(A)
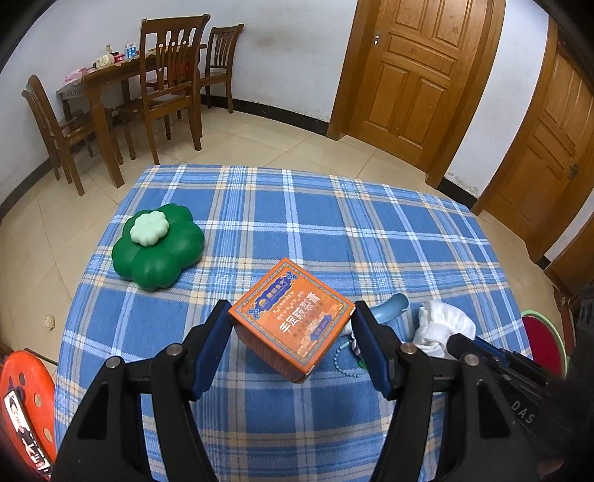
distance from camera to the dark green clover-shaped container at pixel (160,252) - 17.0 centimeters.
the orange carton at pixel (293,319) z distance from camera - 10.2 centimeters.
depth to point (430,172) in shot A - 149.8 centimeters.
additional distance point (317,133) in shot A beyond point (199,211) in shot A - 150.1 centimeters.
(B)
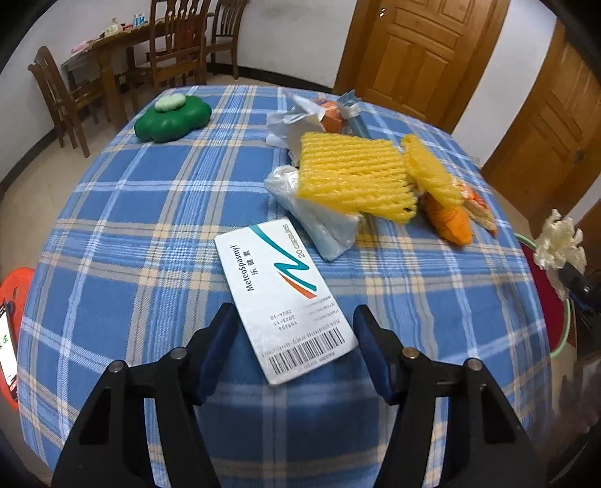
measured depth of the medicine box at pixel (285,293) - 11.7 centimeters.
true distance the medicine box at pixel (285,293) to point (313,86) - 203.9 centimeters.
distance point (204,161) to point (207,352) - 17.6 centimeters.
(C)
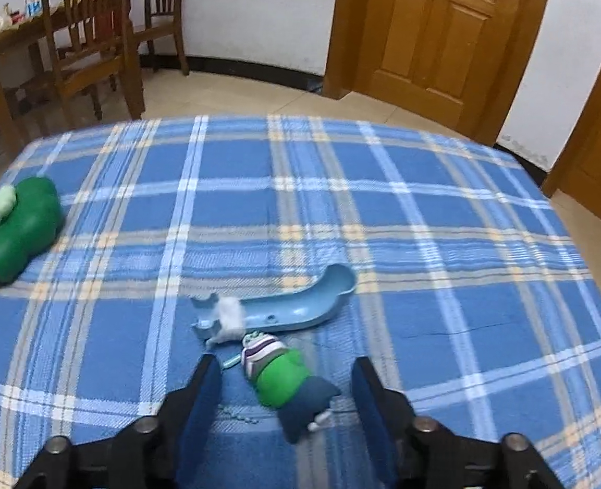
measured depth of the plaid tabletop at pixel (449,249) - 19.3 centimeters.
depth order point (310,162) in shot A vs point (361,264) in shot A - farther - Point (310,162) in shot A.
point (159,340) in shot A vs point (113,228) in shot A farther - Point (113,228) in shot A.
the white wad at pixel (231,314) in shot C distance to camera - 13.1 centimeters.
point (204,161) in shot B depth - 19.4 centimeters.
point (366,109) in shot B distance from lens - 32.4 centimeters.
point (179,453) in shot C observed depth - 6.2 centimeters.
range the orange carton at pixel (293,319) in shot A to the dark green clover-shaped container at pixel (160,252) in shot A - 13.5 centimeters.
